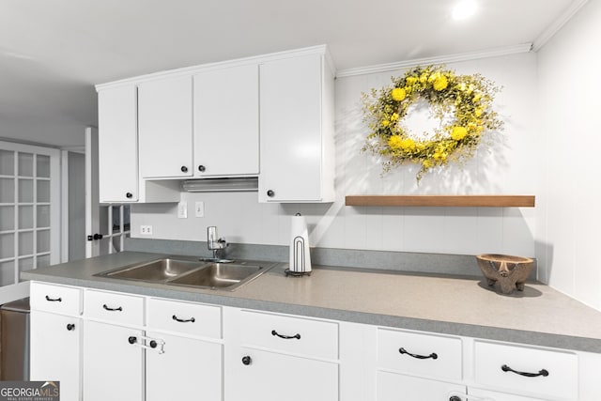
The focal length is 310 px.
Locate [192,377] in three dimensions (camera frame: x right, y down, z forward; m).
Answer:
(-0.50, 0.83, 1.44)

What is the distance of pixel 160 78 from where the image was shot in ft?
6.43

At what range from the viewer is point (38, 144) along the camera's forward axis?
3775 millimetres

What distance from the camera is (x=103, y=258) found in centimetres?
218

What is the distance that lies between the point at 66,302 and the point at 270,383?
125 cm

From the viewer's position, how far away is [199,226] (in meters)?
2.26

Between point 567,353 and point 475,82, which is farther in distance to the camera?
point 475,82

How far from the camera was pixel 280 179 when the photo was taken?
5.63 ft

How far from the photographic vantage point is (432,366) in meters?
1.12

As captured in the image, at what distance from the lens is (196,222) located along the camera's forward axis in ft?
7.45

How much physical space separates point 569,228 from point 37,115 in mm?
3992

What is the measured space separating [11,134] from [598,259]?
495 cm

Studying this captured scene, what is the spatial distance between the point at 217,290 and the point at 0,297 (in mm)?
3382

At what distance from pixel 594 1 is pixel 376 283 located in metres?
1.45

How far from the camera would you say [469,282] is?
158 cm

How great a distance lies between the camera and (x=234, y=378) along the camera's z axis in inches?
53.7

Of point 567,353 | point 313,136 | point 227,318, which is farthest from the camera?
point 313,136

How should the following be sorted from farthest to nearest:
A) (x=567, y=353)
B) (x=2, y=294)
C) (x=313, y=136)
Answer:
(x=2, y=294) → (x=313, y=136) → (x=567, y=353)

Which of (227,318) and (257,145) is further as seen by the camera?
(257,145)

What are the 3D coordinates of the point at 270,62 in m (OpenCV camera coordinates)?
(-0.17, -0.78, 1.73)

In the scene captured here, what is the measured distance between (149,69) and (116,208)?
2.28 metres

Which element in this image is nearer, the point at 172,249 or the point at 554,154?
the point at 554,154

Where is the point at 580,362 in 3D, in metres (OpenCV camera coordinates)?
(0.91, 0.52, 1.00)
